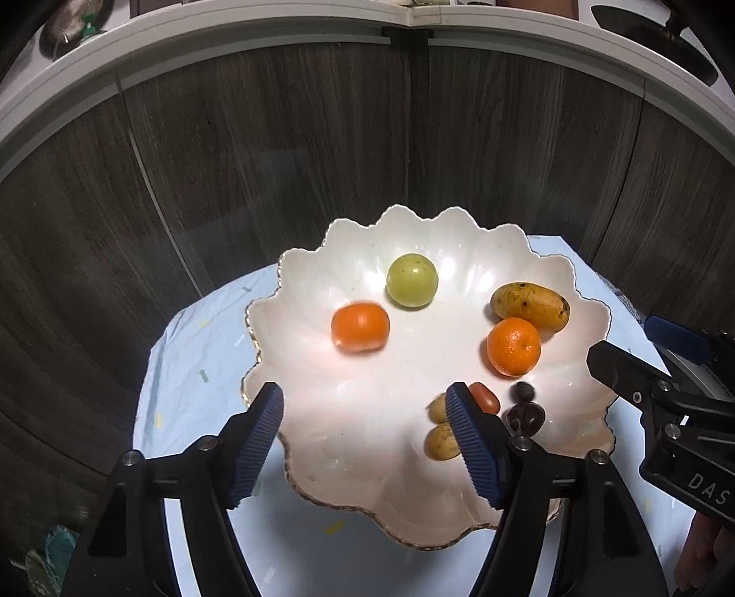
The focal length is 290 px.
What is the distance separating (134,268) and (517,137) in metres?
0.540

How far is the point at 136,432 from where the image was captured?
0.173 meters

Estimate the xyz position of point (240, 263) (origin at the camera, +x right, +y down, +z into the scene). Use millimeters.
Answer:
(-176, -49, 369)

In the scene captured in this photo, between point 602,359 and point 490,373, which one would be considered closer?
point 602,359

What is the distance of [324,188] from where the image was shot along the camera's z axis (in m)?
0.411

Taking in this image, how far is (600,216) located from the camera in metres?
0.304

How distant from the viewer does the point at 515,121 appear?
324 millimetres

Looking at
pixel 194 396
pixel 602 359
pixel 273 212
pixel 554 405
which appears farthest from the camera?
pixel 273 212

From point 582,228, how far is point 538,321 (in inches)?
10.49

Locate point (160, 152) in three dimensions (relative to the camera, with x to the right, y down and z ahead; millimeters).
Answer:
(-215, -157, 213)

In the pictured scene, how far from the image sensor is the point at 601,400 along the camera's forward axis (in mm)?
141

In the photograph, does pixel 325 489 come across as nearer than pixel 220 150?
Yes

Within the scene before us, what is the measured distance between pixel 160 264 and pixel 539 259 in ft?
1.353

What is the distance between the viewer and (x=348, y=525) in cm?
14.5

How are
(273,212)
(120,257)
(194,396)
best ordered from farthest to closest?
(273,212), (120,257), (194,396)

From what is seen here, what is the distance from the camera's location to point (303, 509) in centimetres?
15.1

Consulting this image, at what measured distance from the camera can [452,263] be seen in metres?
0.279

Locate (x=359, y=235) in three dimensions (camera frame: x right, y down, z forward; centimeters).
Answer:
(-0.7, -6.0, 26.7)

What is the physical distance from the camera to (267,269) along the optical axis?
32.4 centimetres

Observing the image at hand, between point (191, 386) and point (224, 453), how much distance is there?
19.1cm

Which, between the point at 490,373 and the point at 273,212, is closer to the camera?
the point at 490,373

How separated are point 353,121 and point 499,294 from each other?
1.096ft

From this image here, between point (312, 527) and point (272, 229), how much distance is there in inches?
14.16
